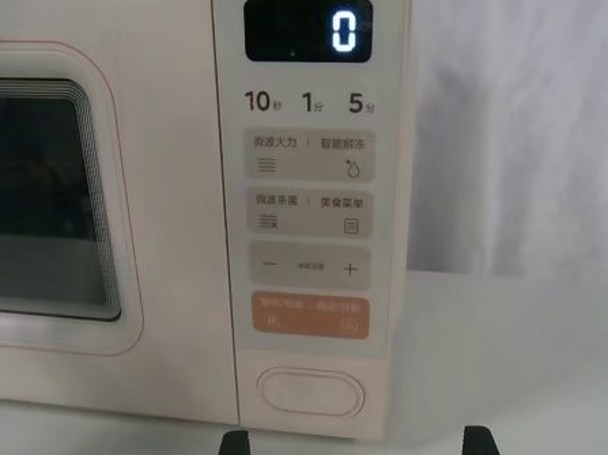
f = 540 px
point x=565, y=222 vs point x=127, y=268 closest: Point x=127, y=268.
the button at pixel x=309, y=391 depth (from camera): 278 millimetres.
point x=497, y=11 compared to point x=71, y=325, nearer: Point x=71, y=325.
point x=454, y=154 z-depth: 575 millimetres.
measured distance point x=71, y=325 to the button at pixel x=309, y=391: 137 millimetres.
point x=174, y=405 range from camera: 300 millimetres.
